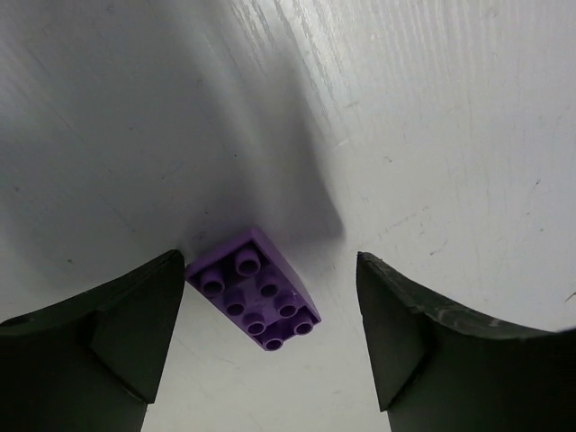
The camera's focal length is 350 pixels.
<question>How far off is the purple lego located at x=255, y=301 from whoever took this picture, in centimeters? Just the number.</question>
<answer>14.7</answer>
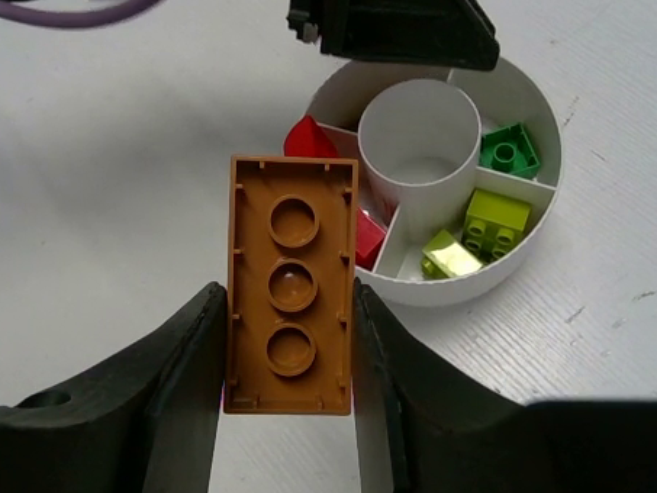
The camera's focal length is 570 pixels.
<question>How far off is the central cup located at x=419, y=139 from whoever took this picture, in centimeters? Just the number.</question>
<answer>34.5</answer>
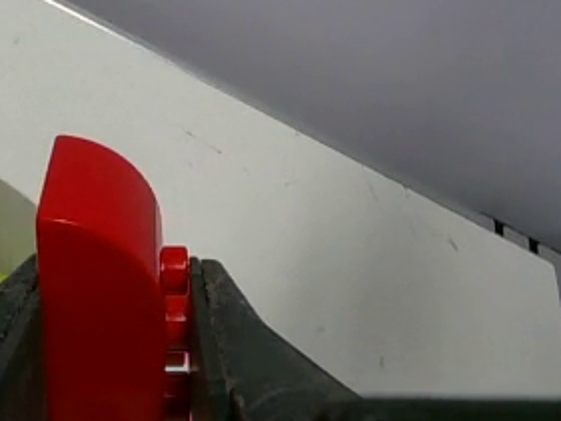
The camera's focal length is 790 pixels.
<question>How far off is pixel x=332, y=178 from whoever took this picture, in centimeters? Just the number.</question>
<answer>50.2</answer>
